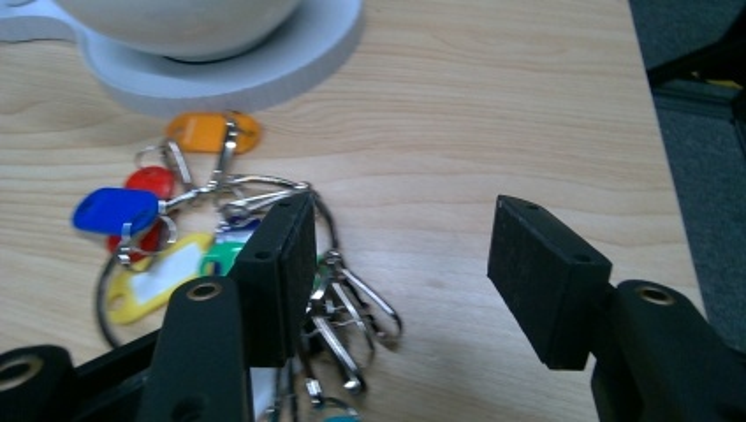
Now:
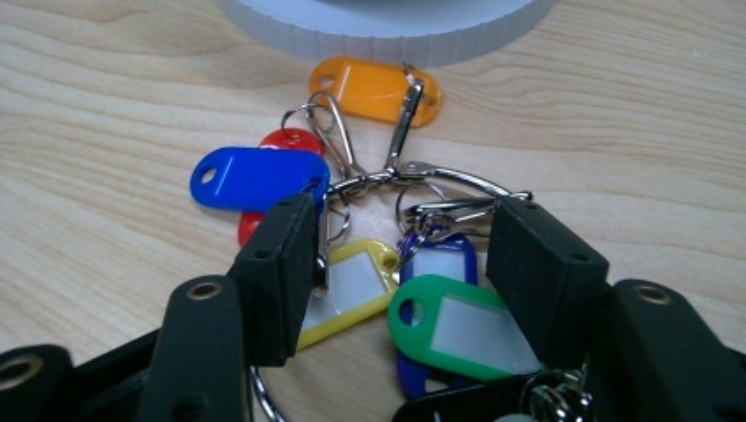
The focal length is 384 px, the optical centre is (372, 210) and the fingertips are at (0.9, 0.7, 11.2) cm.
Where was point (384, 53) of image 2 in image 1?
[218, 106]
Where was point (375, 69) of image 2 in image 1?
[212, 118]
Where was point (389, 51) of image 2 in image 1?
[221, 104]
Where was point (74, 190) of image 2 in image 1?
out of view
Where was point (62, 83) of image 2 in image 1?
out of view
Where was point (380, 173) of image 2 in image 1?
[206, 186]
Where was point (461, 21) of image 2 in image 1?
[266, 76]
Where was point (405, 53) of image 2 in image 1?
[233, 104]
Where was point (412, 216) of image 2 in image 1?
[223, 212]
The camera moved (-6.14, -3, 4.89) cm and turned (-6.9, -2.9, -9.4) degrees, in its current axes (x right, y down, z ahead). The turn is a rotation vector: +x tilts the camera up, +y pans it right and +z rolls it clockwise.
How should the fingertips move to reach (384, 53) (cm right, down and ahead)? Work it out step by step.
Same point in image 1: (218, 106)
Lens distortion: small
With the camera's turn undone = (218, 106) rotated by (6.9, 2.9, 9.4) degrees = (257, 34)
Shift in x = 257 - 384 = -127 px
Pixels from centre = 257 - 372 = -115 px
Depth = (focal length * move right - pixels from centre * move ahead) / shift = (384 * (-6.14) - (-115) * 4.89) / (-127) = (-2357.76 - (-562.35)) / (-127) = -1795.41 / (-127) = 14.1 cm
Right of the camera = (x - centre x) * depth / focal length = (384 - 372) * 14.1 / 384 = 0.4 cm
Down from the camera = (y - centre y) * depth / focal length = (53 - 210) * 14.1 / 384 = -5.8 cm
From the fingertips = (right, down, depth) - fingertips = (0.4, -5.8, 14.1) - (0.9, 0.7, 11.2) = (-0.5, -6.5, 2.9) cm
Between the fingers? no
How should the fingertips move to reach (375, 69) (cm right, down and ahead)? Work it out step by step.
Same point in image 1: (212, 118)
Lens distortion: small
With the camera's turn undone = (212, 118) rotated by (6.9, 2.9, 9.4) degrees = (250, 46)
Shift in x = 250 - 375 = -125 px
Pixels from centre = 250 - 372 = -122 px
Depth = (focal length * move right - pixels from centre * move ahead) / shift = (384 * (-6.14) - (-122) * 4.89) / (-125) = (-2357.76 - (-596.58)) / (-125) = -1761.18 / (-125) = 14.1 cm
Right of the camera = (x - centre x) * depth / focal length = (375 - 372) * 14.1 / 384 = 0.1 cm
Down from the camera = (y - centre y) * depth / focal length = (69 - 210) * 14.1 / 384 = -5.2 cm
From the fingertips = (right, down, depth) - fingertips = (0.1, -5.2, 14.1) - (0.9, 0.7, 11.2) = (-0.8, -5.9, 2.9) cm
Between the fingers? no
